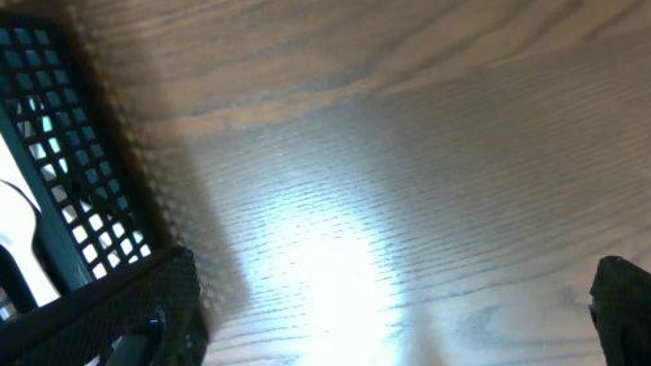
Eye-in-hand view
How far should the hand move laterally to line up with the white spoon at column 4, row 209?
left by 265 mm
What is the depth gap between the gripper fingertips and the white spoon at column 4, row 209, along the approach direction only?
approximately 164 mm
